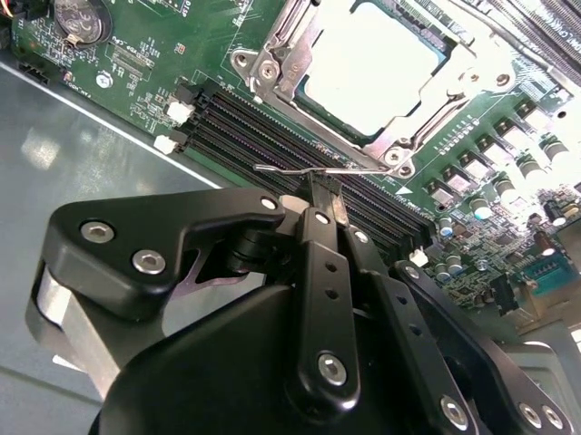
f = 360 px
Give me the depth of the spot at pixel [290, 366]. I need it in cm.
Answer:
6.6 cm
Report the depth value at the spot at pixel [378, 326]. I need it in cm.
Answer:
9.1 cm
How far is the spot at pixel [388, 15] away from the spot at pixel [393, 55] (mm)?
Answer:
14 mm
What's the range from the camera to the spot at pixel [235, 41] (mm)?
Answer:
152 mm
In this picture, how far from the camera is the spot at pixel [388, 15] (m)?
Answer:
0.131 m
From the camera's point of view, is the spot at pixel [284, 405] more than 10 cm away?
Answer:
Nope
